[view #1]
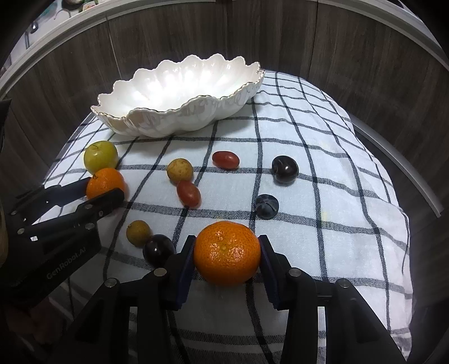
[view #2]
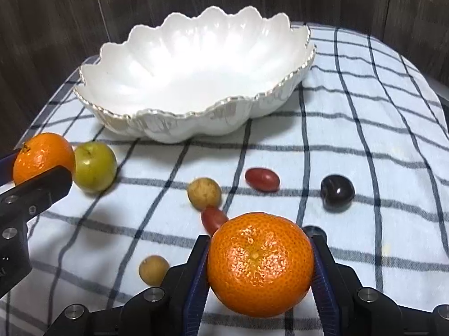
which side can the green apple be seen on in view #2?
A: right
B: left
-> B
